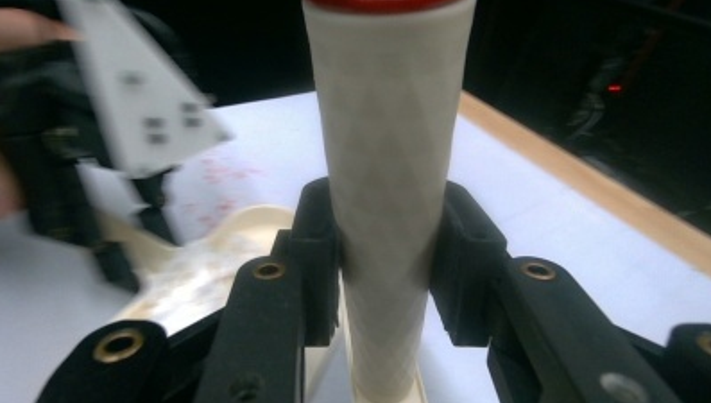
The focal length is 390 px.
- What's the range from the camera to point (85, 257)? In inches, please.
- It's 10.0in away.
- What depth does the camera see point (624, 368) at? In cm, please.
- Roughly 5.1cm.
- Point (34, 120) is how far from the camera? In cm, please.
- That's 16.2cm.
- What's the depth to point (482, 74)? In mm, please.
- It's 1393mm away.
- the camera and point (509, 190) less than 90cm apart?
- Yes
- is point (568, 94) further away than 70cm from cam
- Yes
